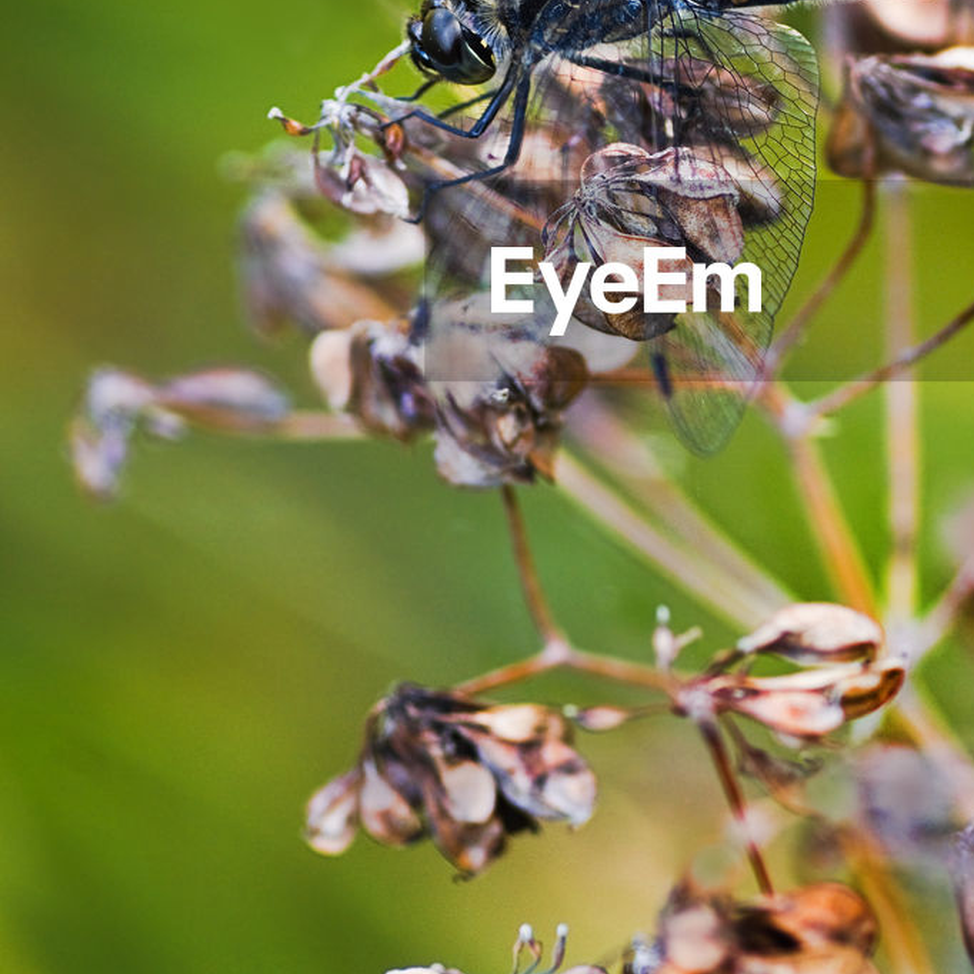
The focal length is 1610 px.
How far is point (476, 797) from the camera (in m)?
0.062
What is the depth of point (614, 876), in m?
0.072
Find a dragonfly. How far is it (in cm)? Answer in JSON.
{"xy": [651, 96], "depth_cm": 6.5}
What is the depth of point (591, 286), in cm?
6.3
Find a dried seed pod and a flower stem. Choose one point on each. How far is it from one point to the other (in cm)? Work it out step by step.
Dried seed pod: at (454, 776), depth ≈ 6.3 cm
Flower stem: at (901, 412), depth ≈ 7.6 cm
Difference in the image plane ≈ 2.4 cm
Depth difference = 7.6 − 6.3 = 1.3 cm
Straight-line distance = √(difference in the image plane² + depth difference²) = √(2.4² + 1.3²) = 2.7 cm
